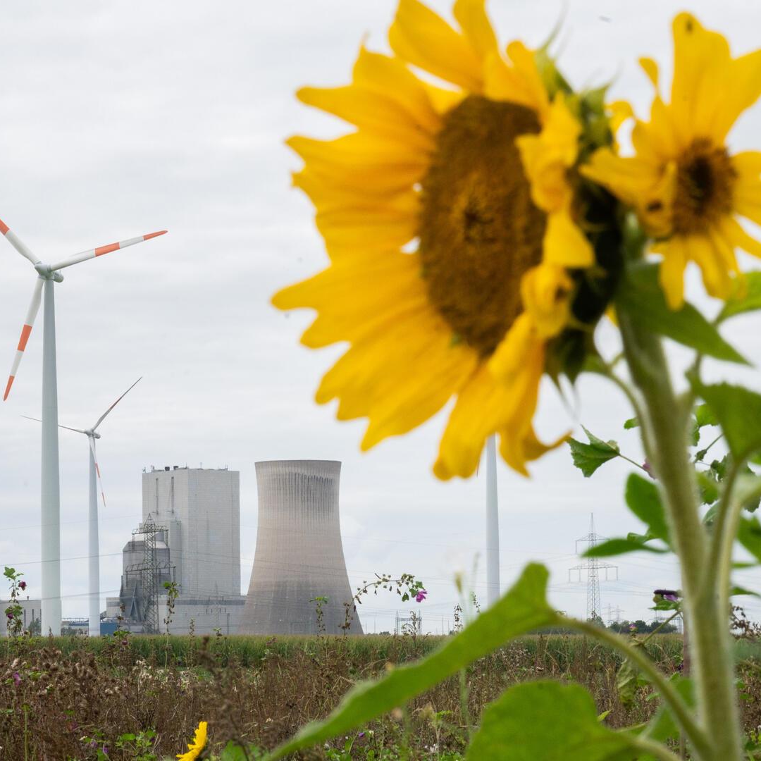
Looking through the camera, the green sunflower leaf located at (434,664) is about 73.9 centimeters away.
The sunflower center located at (478,220) appears at a camera distance of 74.9 centimeters.
The distance from the camera to the sunflower located at (706,165) comes out to 74.6 centimeters.
Looking through the camera, the point at (661,306) is about 74.0 centimeters away.
